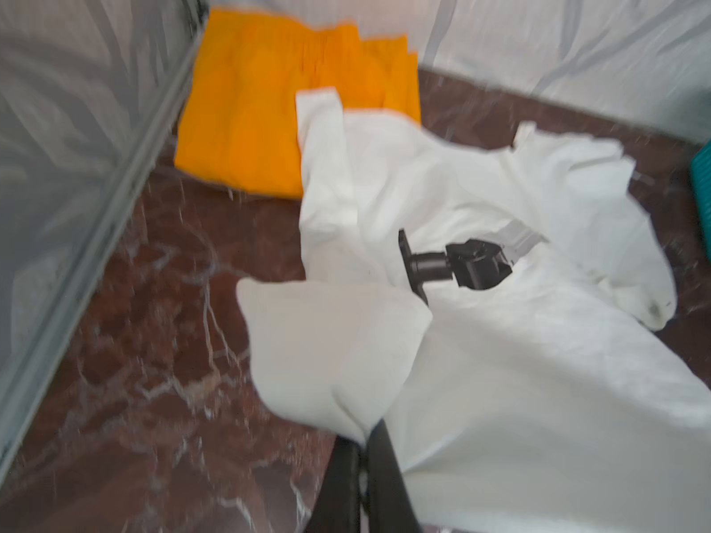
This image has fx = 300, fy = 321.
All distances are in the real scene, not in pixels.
> Please give distance of pixel (532, 31) from pixel (156, 516). Reply in plain English.
My estimate is 28.4 inches.
> How far is pixel (617, 395) located from pixel (363, 425)? Reply in plain English.
They're about 9.9 inches apart.
> Camera distance of pixel (258, 457)? Reply in plain English.
11.4 inches from the camera.
> From this vantage point, how far off is pixel (23, 21)? Reply in plain English.
It's roughly 11.5 inches from the lens.
